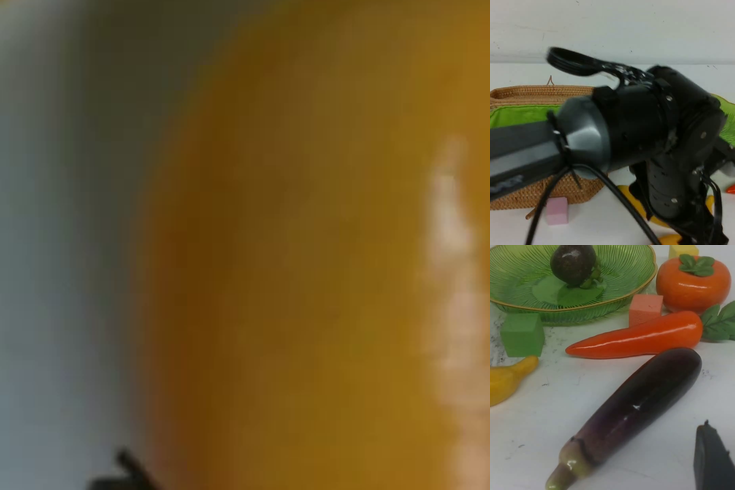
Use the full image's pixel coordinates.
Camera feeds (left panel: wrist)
The photo places the orange mango at (391, 347) at a depth of 170mm.
The z-distance from the camera to the spot at (346, 180) is 169mm.
Of the spot at (303, 212) and the spot at (112, 400), the one in front from the camera's view is the spot at (303, 212).
Between the spot at (74, 286) and the spot at (330, 212), the object deeper in the scene is the spot at (74, 286).
The direct distance between the spot at (330, 212) and the spot at (346, 180) works out to 4mm.
The spot at (488, 273) lies at roughly 173mm from the camera.
The z-distance from the camera to the spot at (415, 13) is 173mm.
